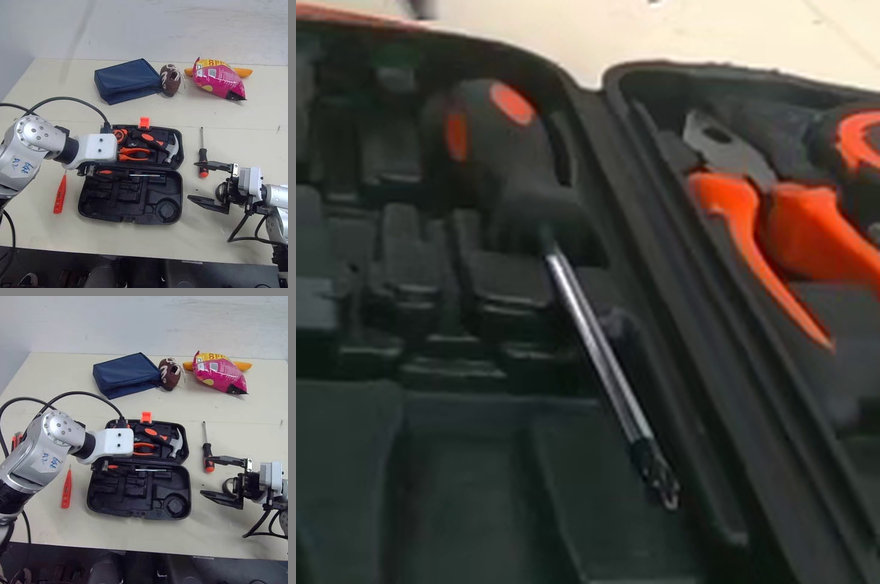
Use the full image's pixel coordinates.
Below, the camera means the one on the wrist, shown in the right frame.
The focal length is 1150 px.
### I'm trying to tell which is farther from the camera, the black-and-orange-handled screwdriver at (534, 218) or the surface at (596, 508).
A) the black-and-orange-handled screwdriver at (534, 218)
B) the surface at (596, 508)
A)

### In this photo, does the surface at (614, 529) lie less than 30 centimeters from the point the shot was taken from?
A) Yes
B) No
A)

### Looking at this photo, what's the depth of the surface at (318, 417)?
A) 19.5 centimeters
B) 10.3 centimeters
A)

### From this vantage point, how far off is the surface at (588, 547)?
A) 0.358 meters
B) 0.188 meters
B)

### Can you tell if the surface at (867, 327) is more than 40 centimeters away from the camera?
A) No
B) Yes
A)

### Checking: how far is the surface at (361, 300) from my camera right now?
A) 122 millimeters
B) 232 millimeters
B)

